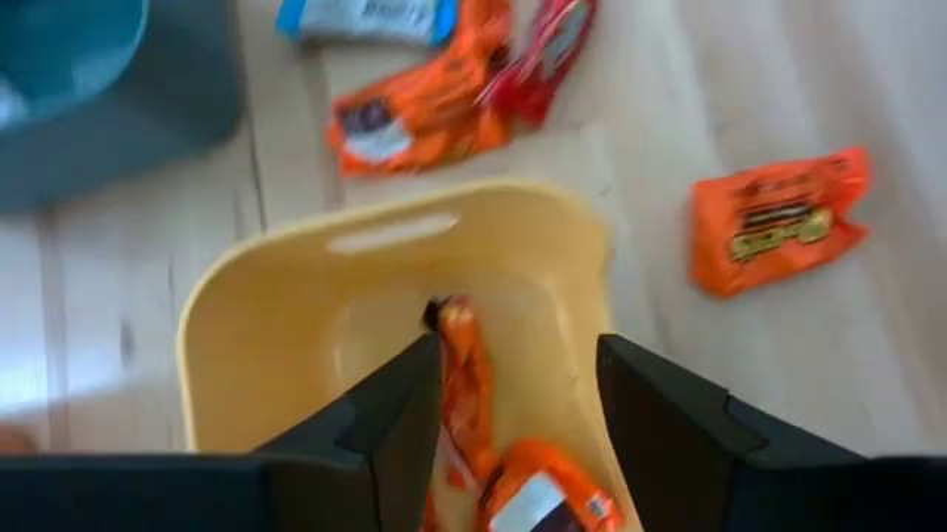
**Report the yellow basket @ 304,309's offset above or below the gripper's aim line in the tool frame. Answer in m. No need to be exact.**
Shift 0.03 m down.

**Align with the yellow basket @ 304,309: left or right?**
Left for the yellow basket @ 304,309.

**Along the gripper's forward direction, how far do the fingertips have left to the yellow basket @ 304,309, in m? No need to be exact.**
Approximately 0.09 m.

